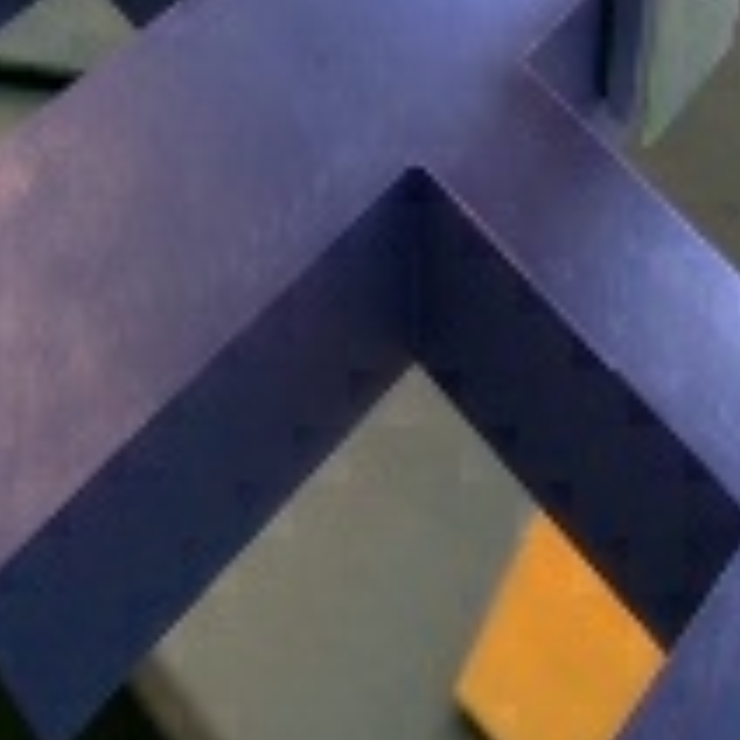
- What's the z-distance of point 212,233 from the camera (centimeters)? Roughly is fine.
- It's 15 centimeters away.
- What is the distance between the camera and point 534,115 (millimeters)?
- 155 millimeters or so.
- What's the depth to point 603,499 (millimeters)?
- I'd estimate 154 millimeters.
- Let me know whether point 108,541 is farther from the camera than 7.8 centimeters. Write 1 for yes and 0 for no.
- 1
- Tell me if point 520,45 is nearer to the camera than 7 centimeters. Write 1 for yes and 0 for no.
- 0
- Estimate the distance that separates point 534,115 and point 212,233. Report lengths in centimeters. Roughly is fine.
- The distance is about 5 centimeters.
